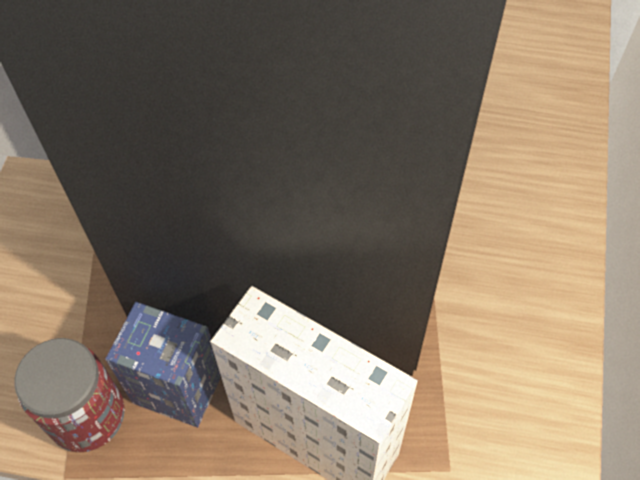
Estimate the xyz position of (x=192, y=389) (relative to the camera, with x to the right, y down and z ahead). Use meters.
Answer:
(-0.121, 0.142, 0.806)

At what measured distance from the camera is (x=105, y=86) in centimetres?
53.6

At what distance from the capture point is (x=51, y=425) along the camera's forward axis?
0.776 m

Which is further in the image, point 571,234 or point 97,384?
point 571,234

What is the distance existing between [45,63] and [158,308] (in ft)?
1.154

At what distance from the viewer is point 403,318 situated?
0.775m

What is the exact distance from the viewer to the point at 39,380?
773 millimetres

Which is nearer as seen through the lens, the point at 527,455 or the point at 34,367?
the point at 34,367

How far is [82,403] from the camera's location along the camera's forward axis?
2.523 feet

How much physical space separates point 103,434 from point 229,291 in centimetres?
20.5

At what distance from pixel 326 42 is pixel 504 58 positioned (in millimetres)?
692

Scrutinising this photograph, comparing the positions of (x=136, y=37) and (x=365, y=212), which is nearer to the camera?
(x=136, y=37)

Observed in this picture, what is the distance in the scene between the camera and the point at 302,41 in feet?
1.565

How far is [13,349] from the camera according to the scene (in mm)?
917

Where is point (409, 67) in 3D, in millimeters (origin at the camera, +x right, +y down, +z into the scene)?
(51, -98, 484)

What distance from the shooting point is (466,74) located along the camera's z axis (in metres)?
0.483

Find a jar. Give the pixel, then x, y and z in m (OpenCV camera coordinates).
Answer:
[69,394], at (-0.226, 0.139, 0.766)

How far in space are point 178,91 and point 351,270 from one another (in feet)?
0.791
